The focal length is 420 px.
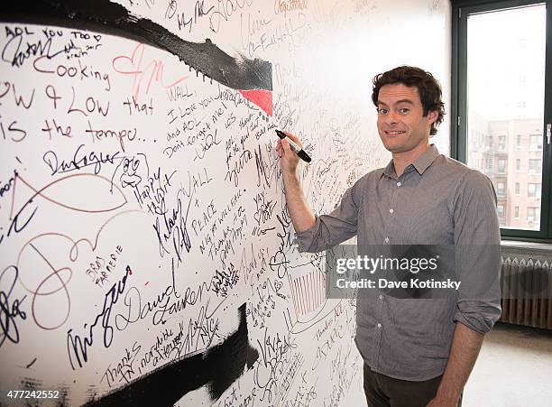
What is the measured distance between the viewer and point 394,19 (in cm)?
211

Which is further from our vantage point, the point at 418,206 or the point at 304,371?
the point at 304,371

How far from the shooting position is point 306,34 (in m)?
1.34

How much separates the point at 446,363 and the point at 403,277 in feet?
0.84

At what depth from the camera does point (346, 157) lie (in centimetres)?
171

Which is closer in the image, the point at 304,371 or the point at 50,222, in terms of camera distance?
the point at 50,222

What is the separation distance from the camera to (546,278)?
123 inches

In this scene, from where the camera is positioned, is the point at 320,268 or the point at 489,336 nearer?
the point at 320,268

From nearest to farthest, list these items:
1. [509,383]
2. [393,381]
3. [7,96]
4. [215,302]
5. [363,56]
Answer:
[7,96] < [215,302] < [393,381] < [363,56] < [509,383]

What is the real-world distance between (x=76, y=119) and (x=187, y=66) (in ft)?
0.94

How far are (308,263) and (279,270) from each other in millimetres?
207

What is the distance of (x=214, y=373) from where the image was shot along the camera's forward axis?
1005 mm

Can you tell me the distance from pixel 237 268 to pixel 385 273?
480mm

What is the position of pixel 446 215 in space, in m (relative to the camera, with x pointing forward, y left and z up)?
(1.15, -0.46, -0.03)

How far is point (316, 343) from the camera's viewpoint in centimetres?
149

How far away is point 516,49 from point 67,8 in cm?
366

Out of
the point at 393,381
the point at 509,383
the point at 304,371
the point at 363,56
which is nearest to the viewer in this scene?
the point at 393,381

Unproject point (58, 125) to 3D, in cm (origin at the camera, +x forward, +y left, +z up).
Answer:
(67, 35, 12)

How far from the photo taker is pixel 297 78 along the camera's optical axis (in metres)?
1.31

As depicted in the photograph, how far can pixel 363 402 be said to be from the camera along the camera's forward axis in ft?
6.42

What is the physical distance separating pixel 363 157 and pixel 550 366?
2062 millimetres

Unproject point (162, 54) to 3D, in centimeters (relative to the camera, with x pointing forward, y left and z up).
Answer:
(83, 22, 29)

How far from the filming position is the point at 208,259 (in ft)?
3.20
